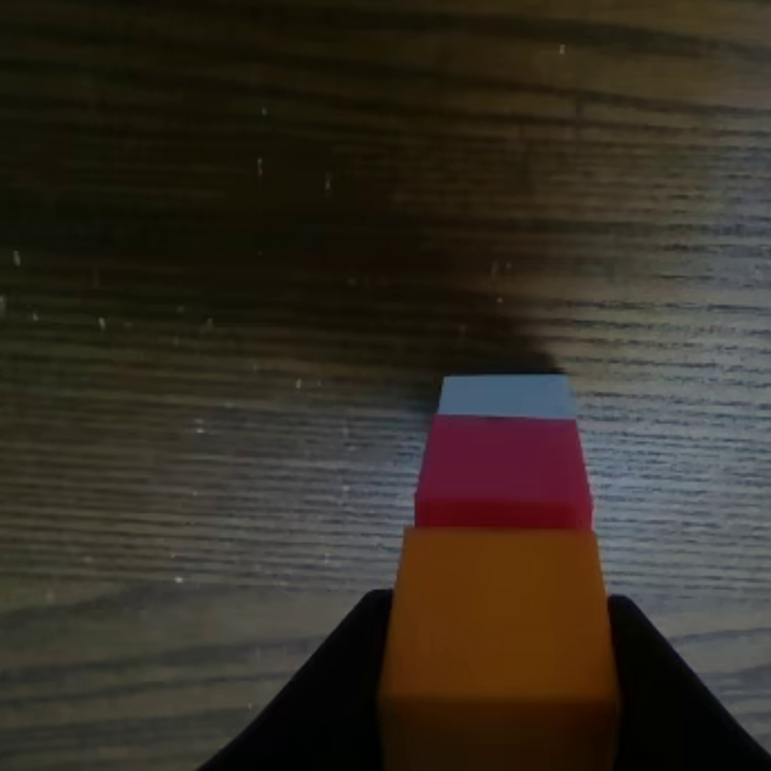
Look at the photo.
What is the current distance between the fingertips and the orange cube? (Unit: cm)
approx. 1.8 centimetres
